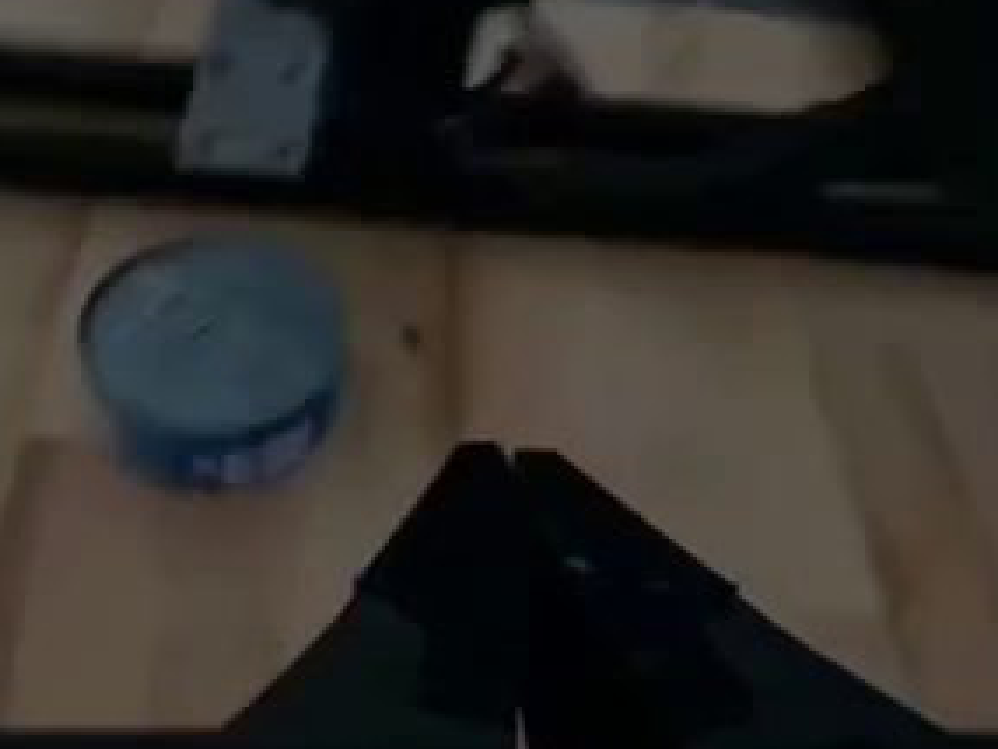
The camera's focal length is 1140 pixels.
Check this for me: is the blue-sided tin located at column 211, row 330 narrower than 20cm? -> yes
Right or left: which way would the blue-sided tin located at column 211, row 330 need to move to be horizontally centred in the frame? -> right
